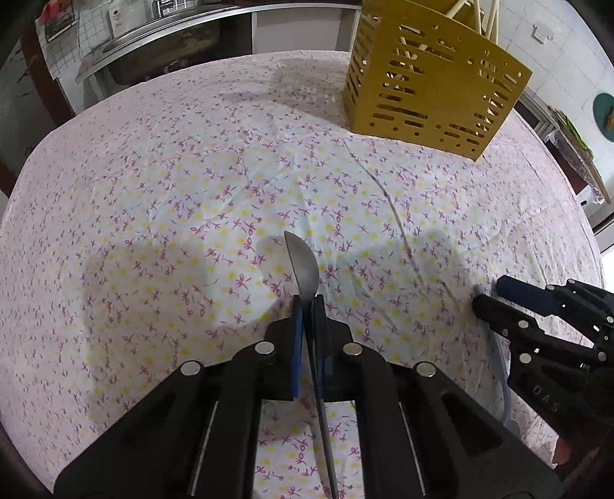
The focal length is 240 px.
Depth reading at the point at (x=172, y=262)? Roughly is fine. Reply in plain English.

The point at (x=172, y=262) is at a depth of 13cm.

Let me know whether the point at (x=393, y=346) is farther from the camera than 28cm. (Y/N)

N

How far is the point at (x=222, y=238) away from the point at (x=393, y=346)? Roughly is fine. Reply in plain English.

From the point at (x=222, y=238) to the point at (x=393, y=346) it is 12cm.

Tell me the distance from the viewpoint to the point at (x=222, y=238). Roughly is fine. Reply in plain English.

The range from the camera to the point at (x=222, y=238) is 14cm.

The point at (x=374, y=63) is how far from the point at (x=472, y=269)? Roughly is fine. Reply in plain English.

The real-world distance between the point at (x=472, y=269) and the point at (x=374, y=63) is approximately 17cm.

